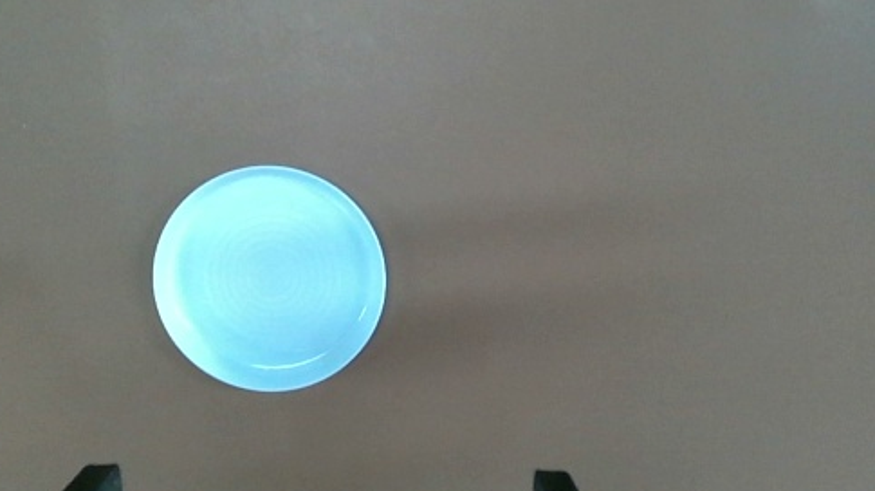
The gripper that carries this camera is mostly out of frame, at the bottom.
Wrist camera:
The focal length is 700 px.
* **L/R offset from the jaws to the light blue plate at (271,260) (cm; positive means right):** -7.5
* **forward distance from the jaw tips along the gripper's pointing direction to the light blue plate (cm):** 41.0
